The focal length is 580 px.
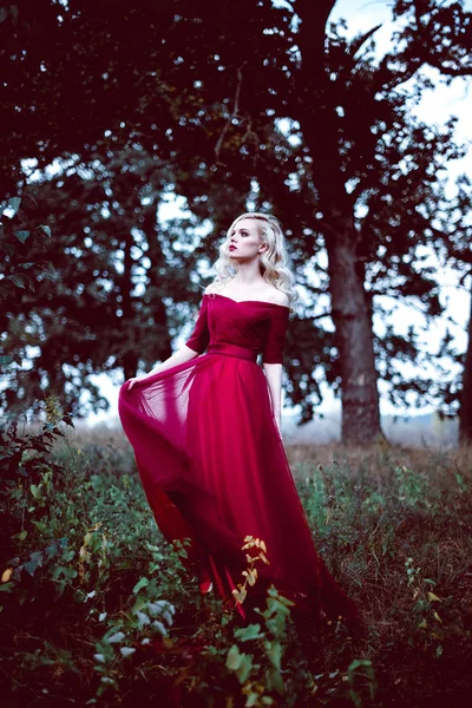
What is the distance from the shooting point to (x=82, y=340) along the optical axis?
47.1 ft

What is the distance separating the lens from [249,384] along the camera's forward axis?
358 centimetres

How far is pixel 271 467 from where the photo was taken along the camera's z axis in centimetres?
352

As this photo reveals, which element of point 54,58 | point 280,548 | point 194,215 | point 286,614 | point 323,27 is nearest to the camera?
point 286,614

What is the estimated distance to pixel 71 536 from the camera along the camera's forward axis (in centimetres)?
374

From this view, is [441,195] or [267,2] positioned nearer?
[267,2]

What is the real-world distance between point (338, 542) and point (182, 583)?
5.29ft

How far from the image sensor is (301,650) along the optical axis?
2.90 metres

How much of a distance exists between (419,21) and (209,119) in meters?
3.33

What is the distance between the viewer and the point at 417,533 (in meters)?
4.75

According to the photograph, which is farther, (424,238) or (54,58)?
(424,238)

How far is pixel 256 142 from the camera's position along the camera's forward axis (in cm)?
832

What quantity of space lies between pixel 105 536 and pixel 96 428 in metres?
8.67

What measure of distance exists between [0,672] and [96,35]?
694 centimetres

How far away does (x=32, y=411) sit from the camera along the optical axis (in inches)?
198

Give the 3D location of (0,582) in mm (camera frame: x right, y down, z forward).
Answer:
(-1250, 1213, 3061)

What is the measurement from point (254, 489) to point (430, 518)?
235 cm

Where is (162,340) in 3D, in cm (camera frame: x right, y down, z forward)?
(-177, -33, 1384)

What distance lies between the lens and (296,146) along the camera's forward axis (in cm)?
938

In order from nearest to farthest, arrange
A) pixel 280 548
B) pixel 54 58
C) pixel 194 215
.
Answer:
pixel 280 548
pixel 54 58
pixel 194 215

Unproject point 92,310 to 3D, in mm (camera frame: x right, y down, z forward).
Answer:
(-3703, -1112, 14883)

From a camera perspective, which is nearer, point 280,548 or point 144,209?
point 280,548

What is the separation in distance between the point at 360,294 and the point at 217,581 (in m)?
7.03
